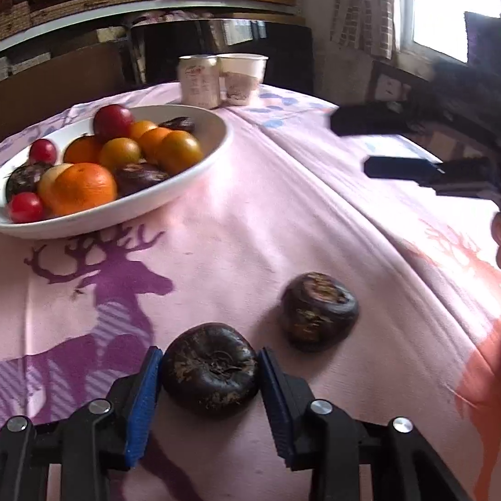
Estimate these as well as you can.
1. If an ultrasonic sensor beside the lens pinged both, which echo would return first: the small red fruit at (112, 121) or the paper cup at (242, 71)?
the small red fruit
2. If a flash went off at the camera, which object would its light reach first, the paper cup at (242, 71) or the small red fruit at (112, 121)?
the small red fruit
3. In a per-half count of items, which half's total, right or left, does the small red fruit at (112, 121) not add to?
right
4. If the paper cup at (242, 71) were knocked directly away from the small red fruit at (112, 121), would it slide toward the right or left edge of the picture?
right
